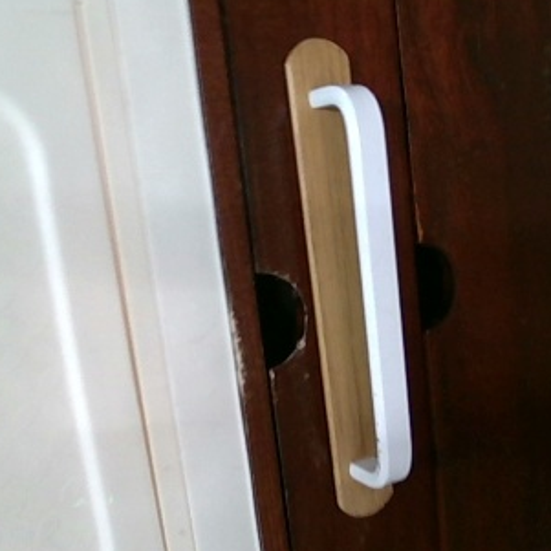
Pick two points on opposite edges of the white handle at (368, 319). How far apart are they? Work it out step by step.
Real span ≈ 16.4 cm
Edge pixels: (343, 86), (387, 485)
Span in pixels = √((387 - 343)² + (485 - 86)²) = 401 px
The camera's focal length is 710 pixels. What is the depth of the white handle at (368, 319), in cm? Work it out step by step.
Distance from the camera = focal length × real span / span in pixels = 710 × 16.4 / 401 = 29.0 cm
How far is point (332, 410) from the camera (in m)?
0.312
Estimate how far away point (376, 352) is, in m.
0.287
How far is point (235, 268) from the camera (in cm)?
28.3
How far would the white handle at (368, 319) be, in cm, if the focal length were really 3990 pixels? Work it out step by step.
Distance from the camera = focal length × real span / span in pixels = 3990 × 16.4 / 401 = 163.2 cm
